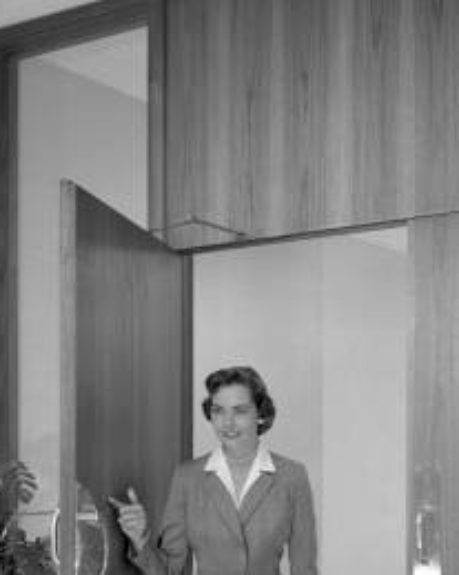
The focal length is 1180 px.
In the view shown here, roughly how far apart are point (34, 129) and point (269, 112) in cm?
110

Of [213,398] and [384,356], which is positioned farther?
[384,356]

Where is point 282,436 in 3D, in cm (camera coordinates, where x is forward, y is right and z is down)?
(543, 24, 69)

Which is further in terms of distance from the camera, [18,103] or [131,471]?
[18,103]

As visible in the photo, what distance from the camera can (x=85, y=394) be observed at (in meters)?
2.96

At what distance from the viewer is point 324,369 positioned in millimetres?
5888

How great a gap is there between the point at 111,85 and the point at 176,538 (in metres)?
1.57

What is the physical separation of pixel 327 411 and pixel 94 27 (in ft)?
8.26

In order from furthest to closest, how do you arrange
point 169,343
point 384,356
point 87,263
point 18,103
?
point 384,356
point 18,103
point 169,343
point 87,263

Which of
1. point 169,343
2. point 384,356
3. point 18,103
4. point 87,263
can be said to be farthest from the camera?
point 384,356

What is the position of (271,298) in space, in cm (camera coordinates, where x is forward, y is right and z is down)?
(522, 19, 5)

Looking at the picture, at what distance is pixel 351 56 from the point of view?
11.2 feet

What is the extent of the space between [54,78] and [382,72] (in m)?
1.39

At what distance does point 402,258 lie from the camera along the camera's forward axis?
654 centimetres

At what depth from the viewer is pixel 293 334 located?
5552 mm

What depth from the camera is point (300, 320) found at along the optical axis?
562cm

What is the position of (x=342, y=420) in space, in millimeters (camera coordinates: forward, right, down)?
(6031, 582, 685)

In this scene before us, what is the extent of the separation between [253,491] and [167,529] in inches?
10.8

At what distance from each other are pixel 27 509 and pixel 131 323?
3.58 feet

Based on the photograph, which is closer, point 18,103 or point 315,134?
point 315,134

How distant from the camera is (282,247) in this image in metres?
5.41

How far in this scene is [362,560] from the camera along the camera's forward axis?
19.8 ft

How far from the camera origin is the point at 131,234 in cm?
336
